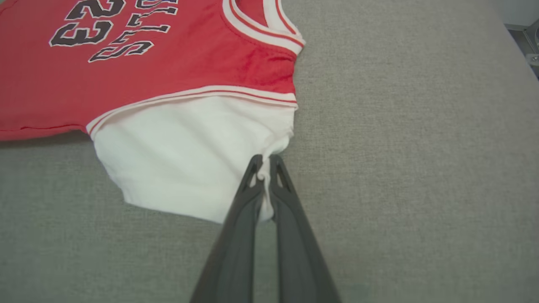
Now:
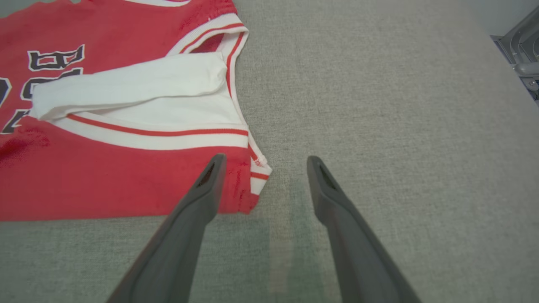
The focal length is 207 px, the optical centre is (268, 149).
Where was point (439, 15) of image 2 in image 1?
out of view
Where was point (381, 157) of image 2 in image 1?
[385, 92]
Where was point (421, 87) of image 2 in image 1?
[423, 45]
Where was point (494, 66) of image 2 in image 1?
[492, 34]
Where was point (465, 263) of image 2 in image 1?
[447, 172]
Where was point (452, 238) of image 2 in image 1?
[438, 153]
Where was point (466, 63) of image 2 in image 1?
[466, 30]
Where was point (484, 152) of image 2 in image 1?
[472, 96]
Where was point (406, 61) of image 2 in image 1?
[413, 25]
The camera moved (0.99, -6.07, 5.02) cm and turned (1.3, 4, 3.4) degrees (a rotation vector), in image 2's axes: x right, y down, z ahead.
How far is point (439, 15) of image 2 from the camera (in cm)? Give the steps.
Same point in image 1: out of view, so can't triangulate
Depth: about 21.8 cm
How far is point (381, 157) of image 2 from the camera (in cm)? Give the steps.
Same point in image 1: (385, 92)
Lens distortion: small
Without the rotation = (385, 92) rotated by (-1.3, -4, -3.4) degrees = (363, 93)
Parallax in y = 93 - 157 = -64 px
Pixels from centre = 93 - 149 = -56 px
Depth = (focal length * move down - pixels from centre * move ahead) / parallax = (207 * (-6.07) - (-56) * 5.02) / (-64) = (-1256.49 - (-281.12)) / (-64) = -975.37 / (-64) = 15.2 cm
